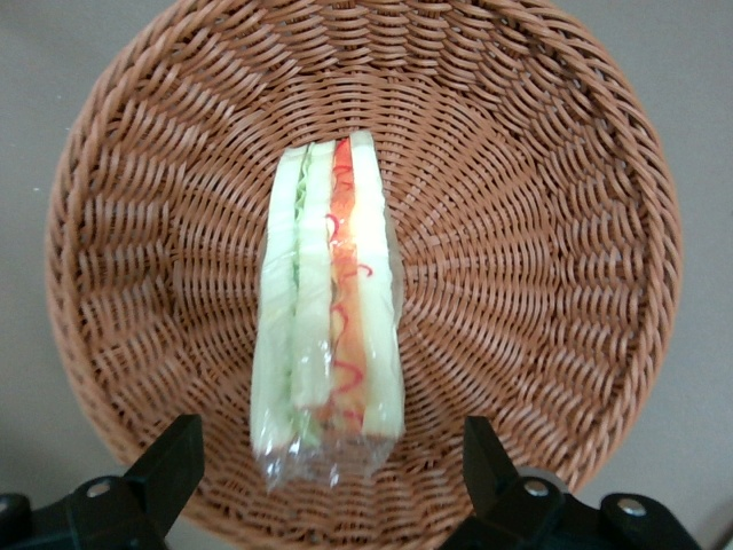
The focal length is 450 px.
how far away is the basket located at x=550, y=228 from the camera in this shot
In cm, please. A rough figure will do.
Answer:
Looks like 25 cm.
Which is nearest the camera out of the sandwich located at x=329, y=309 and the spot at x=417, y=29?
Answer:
The sandwich located at x=329, y=309.
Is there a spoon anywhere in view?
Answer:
No, there isn't.
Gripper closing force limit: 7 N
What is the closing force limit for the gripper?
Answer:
7 N
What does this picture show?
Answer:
A plastic-wrapped sandwich lies in a round brown woven basket on a grey surface, with two black gripper fingers at the bottom edge.
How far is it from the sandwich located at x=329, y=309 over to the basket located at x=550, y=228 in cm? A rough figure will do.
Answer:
Estimated: 15 cm.
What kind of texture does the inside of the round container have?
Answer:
It has a woven, wicker-like texture with strands radiating out from the centre.
